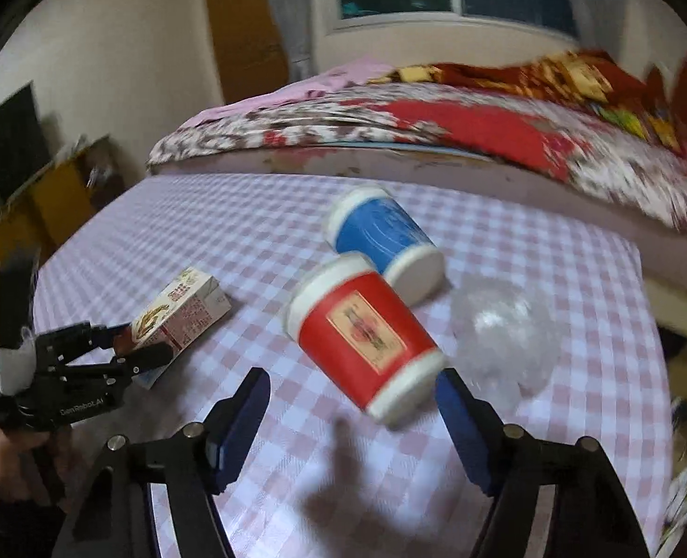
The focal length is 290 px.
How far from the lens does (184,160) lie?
655 millimetres

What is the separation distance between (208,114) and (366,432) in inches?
40.76

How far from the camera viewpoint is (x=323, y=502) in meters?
0.120

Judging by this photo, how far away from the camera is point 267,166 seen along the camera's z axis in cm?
55.0

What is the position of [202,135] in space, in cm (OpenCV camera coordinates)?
(-36.6, -37.6, 61.4)

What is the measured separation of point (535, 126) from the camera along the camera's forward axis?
13.03 inches

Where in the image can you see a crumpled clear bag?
(507, 330)

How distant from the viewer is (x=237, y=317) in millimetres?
236

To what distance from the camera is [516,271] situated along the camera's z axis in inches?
8.84

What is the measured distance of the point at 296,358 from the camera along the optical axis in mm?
197

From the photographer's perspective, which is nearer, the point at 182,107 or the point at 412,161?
the point at 412,161

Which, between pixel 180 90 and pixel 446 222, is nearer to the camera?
pixel 446 222

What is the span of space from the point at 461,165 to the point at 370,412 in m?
0.372

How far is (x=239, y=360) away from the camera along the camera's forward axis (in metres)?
0.202

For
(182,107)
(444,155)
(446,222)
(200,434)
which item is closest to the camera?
(200,434)

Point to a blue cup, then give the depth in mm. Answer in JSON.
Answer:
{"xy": [386, 235], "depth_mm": 196}

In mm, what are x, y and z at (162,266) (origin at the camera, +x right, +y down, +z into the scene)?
(-235, -19, 320)

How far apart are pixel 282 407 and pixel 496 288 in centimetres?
15.3

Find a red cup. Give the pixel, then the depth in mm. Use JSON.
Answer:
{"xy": [365, 334], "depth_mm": 135}

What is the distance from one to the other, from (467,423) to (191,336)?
21.5 centimetres
